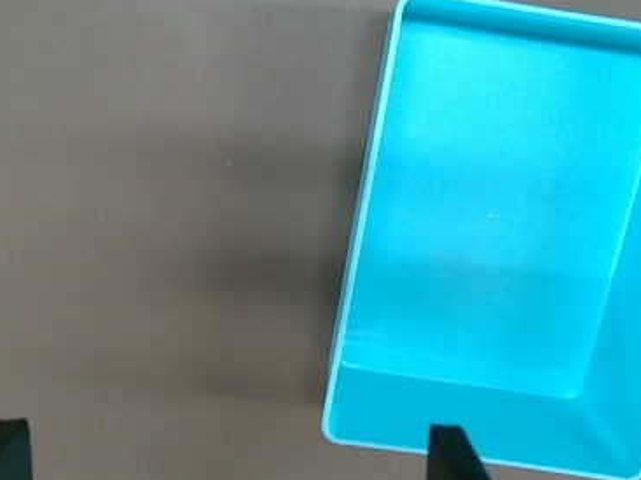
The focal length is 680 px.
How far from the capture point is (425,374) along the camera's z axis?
595mm

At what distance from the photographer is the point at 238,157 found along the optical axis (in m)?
0.538

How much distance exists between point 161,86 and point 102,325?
0.213m

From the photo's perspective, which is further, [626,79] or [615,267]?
[615,267]

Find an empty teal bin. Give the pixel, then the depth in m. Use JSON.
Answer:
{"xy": [503, 213], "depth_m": 0.555}

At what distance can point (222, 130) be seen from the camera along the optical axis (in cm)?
53.1

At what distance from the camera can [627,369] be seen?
53.9 centimetres

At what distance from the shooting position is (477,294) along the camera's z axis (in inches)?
22.63

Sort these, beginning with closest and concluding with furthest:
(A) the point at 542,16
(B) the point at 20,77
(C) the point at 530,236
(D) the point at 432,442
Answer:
(D) the point at 432,442 → (A) the point at 542,16 → (B) the point at 20,77 → (C) the point at 530,236

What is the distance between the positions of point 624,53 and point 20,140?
47.8cm

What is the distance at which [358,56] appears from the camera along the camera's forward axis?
0.517m

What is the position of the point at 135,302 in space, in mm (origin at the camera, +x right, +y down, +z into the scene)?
(-158, 53, 572)

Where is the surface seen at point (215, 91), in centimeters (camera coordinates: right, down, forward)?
(-8.3, -11.7, 52.2)

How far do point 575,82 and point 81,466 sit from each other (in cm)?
53.9

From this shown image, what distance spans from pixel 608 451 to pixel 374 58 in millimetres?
350

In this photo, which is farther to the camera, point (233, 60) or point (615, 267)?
point (615, 267)

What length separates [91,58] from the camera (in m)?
0.511

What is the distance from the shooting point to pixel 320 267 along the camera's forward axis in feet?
1.862
